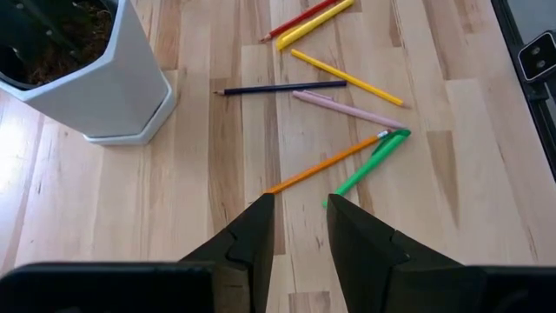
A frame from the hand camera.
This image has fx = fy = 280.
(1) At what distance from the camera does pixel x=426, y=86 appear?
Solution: about 369 mm
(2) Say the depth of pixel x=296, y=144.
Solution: about 353 mm
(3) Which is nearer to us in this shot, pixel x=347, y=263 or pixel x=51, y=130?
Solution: pixel x=347, y=263
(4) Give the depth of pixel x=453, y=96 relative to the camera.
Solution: about 363 mm
